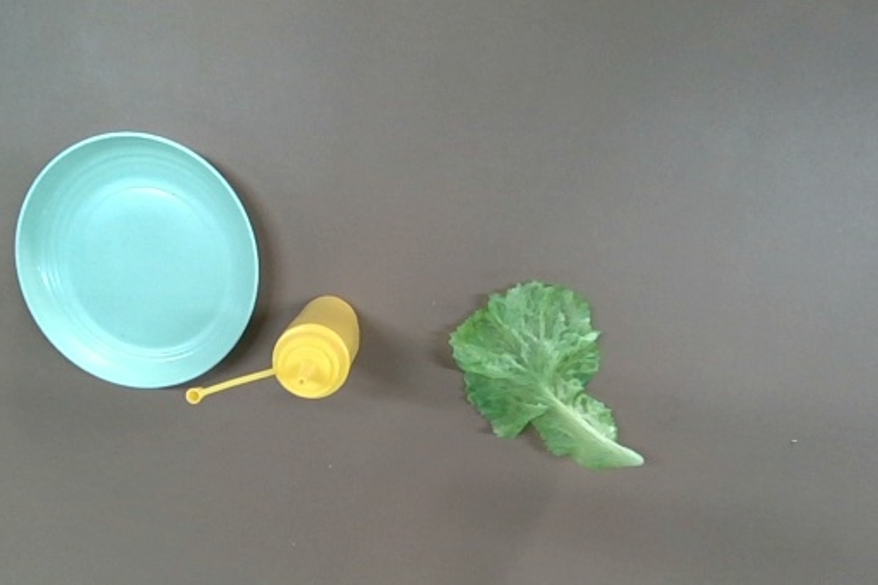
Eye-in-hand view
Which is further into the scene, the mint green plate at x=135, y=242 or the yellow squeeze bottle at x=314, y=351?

The mint green plate

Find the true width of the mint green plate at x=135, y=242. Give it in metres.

0.197 m

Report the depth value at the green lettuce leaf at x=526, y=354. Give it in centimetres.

52.0 cm

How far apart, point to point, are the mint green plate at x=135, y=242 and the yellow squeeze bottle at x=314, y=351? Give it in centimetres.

22.6 cm

